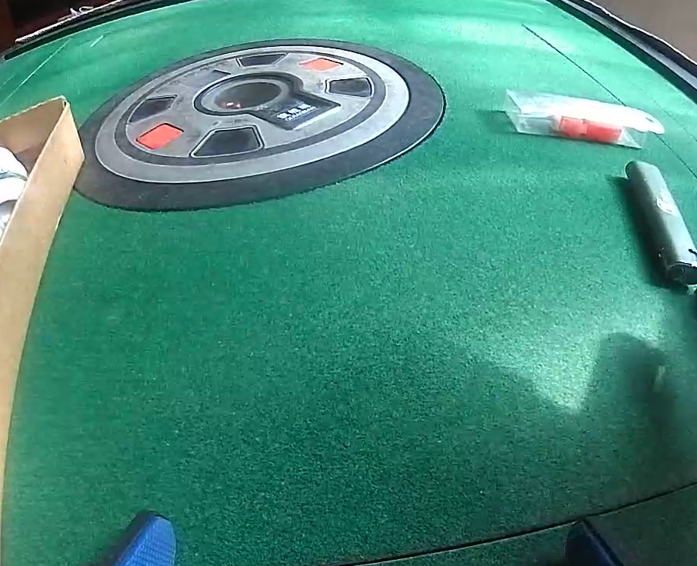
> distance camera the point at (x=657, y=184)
19.6 cm
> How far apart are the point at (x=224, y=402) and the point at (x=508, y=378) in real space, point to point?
8.5 cm
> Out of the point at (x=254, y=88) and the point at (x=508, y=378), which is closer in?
The point at (x=508, y=378)
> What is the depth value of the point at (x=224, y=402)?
13.0 cm
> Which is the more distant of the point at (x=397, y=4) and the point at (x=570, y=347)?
The point at (x=397, y=4)
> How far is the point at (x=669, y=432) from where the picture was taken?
11.9 cm
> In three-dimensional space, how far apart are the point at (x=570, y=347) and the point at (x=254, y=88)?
23.7 cm
